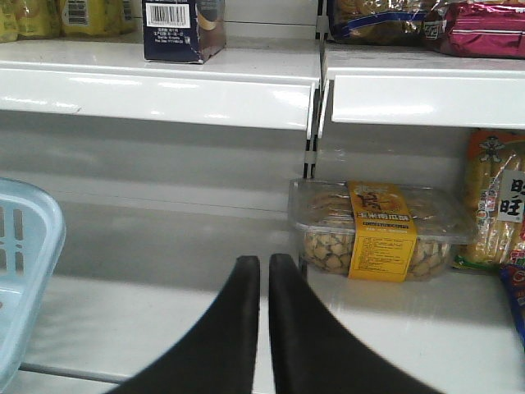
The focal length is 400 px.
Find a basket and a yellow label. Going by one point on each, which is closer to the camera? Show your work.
Basket: at (29, 263), depth: about 37.8 cm
Yellow label: at (377, 231), depth: about 49.6 cm
Comparison: 37.8 < 49.6
Closer to the camera: basket
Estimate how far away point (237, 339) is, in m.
0.074
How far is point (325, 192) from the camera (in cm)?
59.9
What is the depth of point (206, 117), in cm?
27.0
